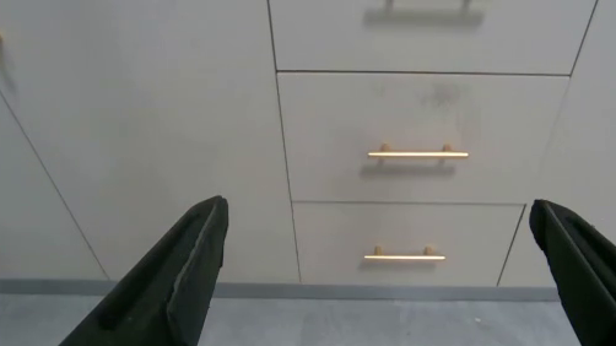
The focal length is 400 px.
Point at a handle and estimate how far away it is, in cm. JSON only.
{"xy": [446, 153], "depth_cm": 61.5}
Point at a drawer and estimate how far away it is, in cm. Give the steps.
Pixel: (342, 228)
Edges: (297, 243), (508, 245)
Apparent size = sqrt((508 - 297)^2 + (245 - 243)^2) = 211 px
Physical size ≈ 39.7 cm
Distance = focal length * physical size / apparent size = 400 * 39.7 / 211 = 75.3 cm
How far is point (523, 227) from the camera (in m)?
0.726
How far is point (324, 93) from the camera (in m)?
0.565
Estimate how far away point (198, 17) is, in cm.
49.0
